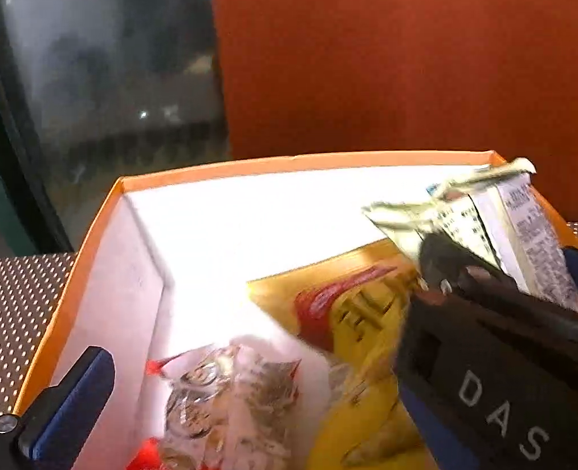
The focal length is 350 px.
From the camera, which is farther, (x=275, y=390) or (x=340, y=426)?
(x=275, y=390)

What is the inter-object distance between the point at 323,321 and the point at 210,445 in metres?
0.089

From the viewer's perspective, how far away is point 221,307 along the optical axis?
0.287m

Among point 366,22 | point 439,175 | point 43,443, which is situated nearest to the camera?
point 43,443

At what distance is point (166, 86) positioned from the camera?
43.7 cm

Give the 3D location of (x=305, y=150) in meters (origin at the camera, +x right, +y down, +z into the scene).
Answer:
(0.015, -0.072, 0.297)

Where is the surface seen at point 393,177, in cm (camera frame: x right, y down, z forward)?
(7.9, -4.3, 25.4)

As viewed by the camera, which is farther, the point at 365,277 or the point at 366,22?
the point at 366,22

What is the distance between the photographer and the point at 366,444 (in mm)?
127

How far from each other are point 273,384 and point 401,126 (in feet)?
0.749

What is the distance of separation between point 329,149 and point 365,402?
0.704ft

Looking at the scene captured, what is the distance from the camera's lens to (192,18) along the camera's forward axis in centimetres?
37.7

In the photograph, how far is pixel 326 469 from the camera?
130 mm

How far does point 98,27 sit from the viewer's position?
1.196 ft

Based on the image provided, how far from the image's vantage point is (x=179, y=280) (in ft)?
1.003

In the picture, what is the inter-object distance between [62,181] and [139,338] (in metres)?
0.437

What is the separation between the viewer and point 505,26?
0.213m
